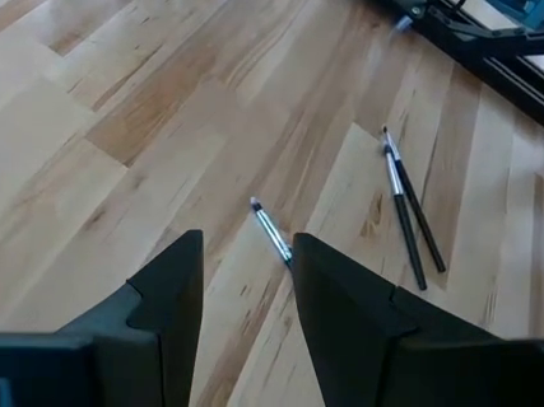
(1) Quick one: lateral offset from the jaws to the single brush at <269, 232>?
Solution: Right by 2.7 cm.
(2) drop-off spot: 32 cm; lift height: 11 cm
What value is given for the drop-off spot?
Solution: 32 cm
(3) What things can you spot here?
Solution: Gripper fingers, slim brush- or pen-like objects, wooden surface, black frame-like object in the corner
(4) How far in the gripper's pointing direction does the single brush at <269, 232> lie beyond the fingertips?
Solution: 17.7 cm.
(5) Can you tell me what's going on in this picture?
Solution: A dark two-fingered gripper hovers over a pale wooden surface where a few slim brush- or pen-like objects are lying.
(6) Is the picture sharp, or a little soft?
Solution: A little soft
